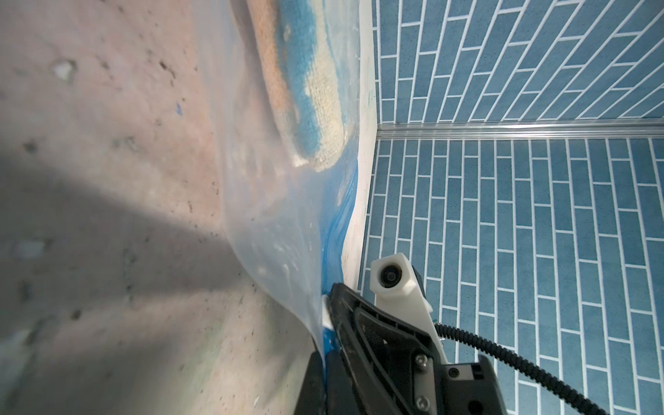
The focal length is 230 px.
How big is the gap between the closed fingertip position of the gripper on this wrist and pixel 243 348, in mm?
51

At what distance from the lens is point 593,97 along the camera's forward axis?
0.532 m

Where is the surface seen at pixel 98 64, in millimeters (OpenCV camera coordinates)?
(-52, -34, 54)

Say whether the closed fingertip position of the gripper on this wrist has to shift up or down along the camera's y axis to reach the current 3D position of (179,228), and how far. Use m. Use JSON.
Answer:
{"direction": "up", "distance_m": 0.049}

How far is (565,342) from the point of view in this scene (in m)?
0.518

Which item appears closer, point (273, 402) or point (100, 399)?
point (100, 399)

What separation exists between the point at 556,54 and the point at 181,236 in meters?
0.706

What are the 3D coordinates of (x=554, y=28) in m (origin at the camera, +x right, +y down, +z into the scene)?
(0.413, -0.327, 0.420)

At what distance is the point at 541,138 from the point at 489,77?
10.06 inches

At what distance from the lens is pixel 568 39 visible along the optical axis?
1.418 ft

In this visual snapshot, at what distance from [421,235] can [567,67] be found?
0.440m

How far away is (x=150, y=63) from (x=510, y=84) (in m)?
0.715

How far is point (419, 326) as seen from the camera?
156mm

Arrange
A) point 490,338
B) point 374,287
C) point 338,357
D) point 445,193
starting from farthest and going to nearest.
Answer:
point 445,193
point 490,338
point 374,287
point 338,357

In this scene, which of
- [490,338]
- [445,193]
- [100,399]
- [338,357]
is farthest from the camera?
[445,193]

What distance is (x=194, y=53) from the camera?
0.250 feet

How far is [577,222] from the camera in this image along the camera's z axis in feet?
1.859

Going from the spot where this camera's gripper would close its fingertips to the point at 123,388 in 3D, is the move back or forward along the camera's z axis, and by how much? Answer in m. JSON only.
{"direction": "back", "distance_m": 0.030}

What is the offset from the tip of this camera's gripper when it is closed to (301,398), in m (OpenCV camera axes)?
(-0.007, -0.002, -0.027)

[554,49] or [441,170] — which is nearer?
[554,49]

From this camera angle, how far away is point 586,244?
0.551 meters

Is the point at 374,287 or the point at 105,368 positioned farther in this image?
the point at 374,287

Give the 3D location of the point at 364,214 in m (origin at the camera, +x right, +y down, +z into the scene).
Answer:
(0.102, -0.016, 0.595)

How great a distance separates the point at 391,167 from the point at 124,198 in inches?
28.31

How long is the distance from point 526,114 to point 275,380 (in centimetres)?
80.7

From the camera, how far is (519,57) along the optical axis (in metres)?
0.475

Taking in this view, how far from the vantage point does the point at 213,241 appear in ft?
0.307
